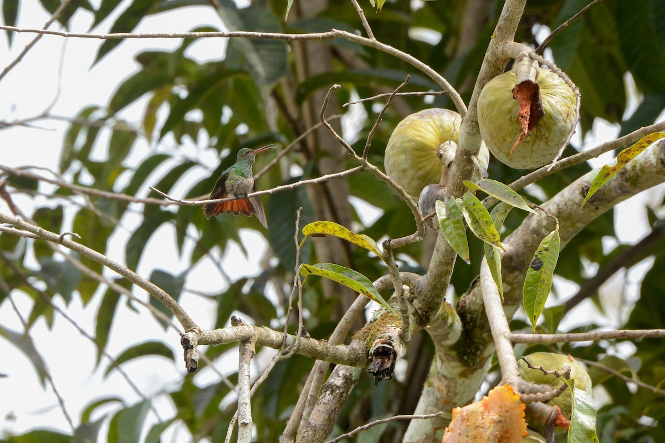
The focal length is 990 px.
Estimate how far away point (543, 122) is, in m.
1.061
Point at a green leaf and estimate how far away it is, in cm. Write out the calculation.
Position in the image: (541, 276)
Edges: (534, 331), (556, 227)
Size in pixels = √((556 - 534)² + (331 - 227)²) = 106 px
Physical size ≈ 11.4 cm
Distance from the camera = focal length × physical size / size in pixels = 990 × 11.4 / 106 = 106.5 cm
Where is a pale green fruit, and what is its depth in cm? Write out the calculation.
Position in the image: (423, 149)
Edges: (393, 179), (456, 113)
Size in pixels = √((456 - 393)² + (179 - 113)²) = 91 px
Physical size ≈ 11.3 cm
Distance from the camera = focal length × physical size / size in pixels = 990 × 11.3 / 91 = 122.9 cm
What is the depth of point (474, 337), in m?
1.426
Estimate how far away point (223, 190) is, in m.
1.223
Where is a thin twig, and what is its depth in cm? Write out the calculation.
Position in the image: (261, 192)
Edges: (163, 202), (363, 168)
Size in pixels = √((363 - 163)² + (202 - 168)²) = 203 px
Physical size ≈ 22.2 cm
Distance from the camera = focal length × physical size / size in pixels = 990 × 22.2 / 203 = 108.3 cm
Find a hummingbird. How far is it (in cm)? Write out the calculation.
Position in the image: (238, 188)
Edges: (230, 213), (251, 149)
Size in pixels = √((251 - 230)² + (213 - 149)²) = 67 px
Physical size ≈ 8.3 cm
Distance from the camera = focal length × physical size / size in pixels = 990 × 8.3 / 67 = 122.6 cm
